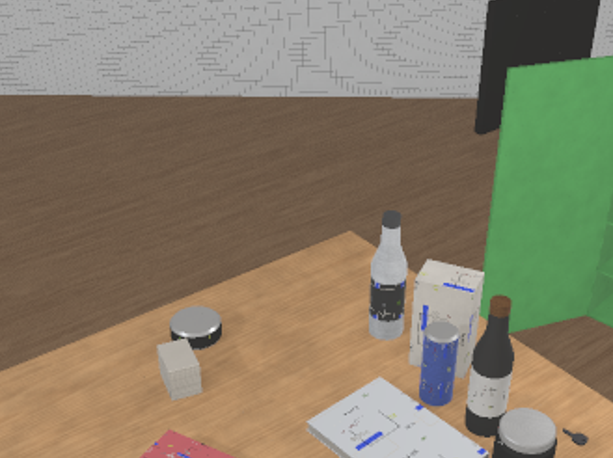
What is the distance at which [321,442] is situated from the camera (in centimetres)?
133.2

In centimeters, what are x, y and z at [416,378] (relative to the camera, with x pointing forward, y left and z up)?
(145.1, -17.9, -24.5)

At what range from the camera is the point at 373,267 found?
1.48m

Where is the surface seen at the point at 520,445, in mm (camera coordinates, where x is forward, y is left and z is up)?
(1157, -281, -286)

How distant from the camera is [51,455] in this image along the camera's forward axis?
132.0 centimetres

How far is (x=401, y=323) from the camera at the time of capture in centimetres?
153.5

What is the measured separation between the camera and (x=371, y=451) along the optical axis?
128.9 cm

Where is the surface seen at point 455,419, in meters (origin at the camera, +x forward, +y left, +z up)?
(1.367, -0.230, -0.296)

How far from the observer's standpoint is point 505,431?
46.38 inches

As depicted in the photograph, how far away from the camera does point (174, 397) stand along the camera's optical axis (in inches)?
55.57

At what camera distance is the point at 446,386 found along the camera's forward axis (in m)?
1.37

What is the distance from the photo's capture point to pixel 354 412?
4.461ft
